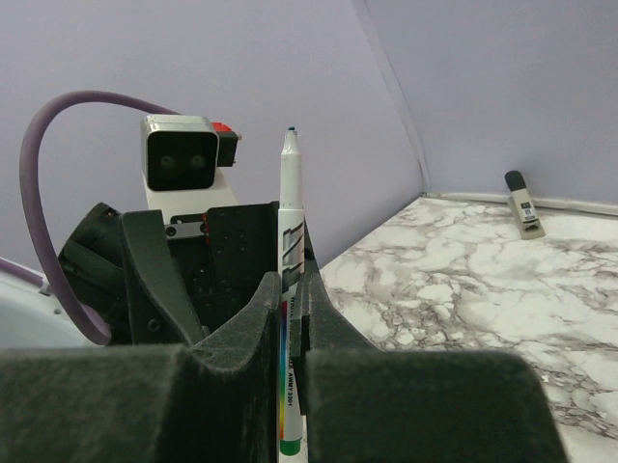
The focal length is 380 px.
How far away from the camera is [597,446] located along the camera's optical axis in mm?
320

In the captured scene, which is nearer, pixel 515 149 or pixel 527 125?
pixel 527 125

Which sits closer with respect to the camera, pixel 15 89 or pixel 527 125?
pixel 15 89

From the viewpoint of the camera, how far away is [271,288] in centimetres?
12.0

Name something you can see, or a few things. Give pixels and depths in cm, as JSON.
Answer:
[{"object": "pen", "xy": [291, 212], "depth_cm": 14.0}]

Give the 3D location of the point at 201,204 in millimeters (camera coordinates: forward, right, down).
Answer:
(241, -70, -19)

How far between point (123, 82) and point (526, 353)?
665 mm

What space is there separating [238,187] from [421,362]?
2.262 ft

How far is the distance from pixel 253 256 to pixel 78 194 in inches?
18.81

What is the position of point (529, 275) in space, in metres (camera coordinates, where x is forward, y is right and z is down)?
(0.525, 0.305, 0.059)

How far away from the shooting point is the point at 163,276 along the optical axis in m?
0.178

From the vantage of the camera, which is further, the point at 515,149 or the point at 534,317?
the point at 515,149

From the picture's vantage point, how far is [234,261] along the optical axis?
228 mm

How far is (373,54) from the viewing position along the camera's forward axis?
0.796 m

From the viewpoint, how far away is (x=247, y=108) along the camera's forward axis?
684 millimetres

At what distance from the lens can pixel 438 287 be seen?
58.1 cm

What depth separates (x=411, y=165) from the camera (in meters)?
0.896

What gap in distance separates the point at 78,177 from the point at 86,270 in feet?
1.288
